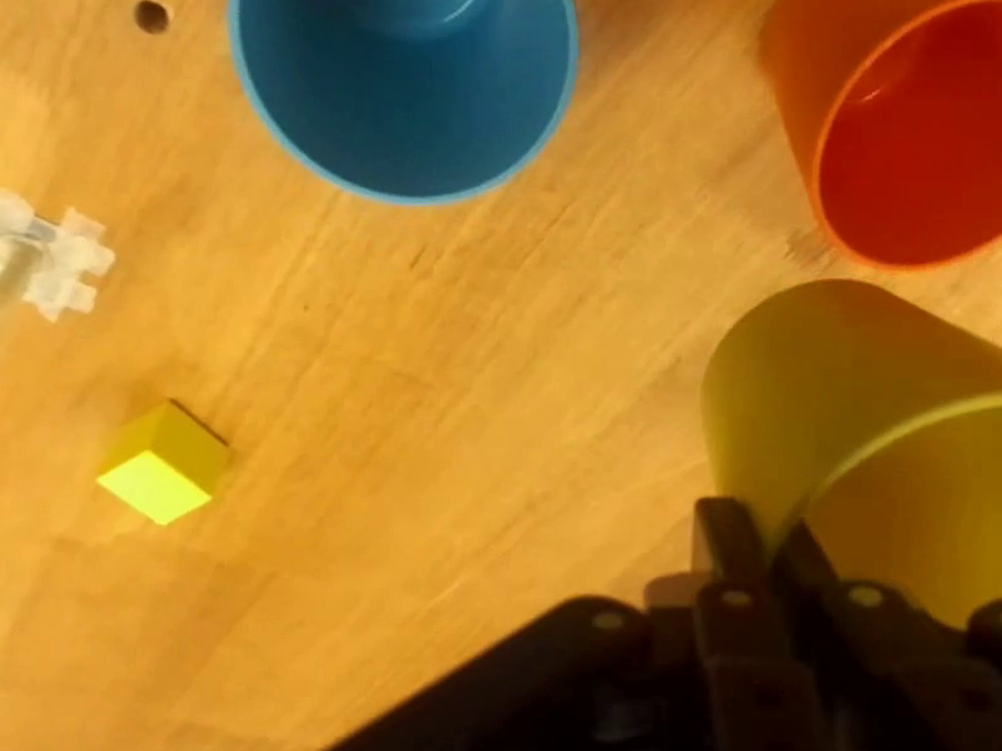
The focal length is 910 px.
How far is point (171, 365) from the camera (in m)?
0.361
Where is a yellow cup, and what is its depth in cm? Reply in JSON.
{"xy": [980, 487], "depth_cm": 20.2}
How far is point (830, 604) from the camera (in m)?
0.128
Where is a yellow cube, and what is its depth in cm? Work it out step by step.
Location: (166, 458)
Edge pixels: (120, 430), (210, 498)
Size in pixels = sqrt((210 - 120)**2 + (498 - 430)**2) = 113 px
Real size ~ 4.4 cm
Depth = focal length * real size / size in pixels = 910 * 4.4 / 113 = 35.4 cm
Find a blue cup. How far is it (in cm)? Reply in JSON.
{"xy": [409, 91], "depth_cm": 26.4}
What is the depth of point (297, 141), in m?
0.221
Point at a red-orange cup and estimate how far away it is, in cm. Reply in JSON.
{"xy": [936, 91], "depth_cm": 29.1}
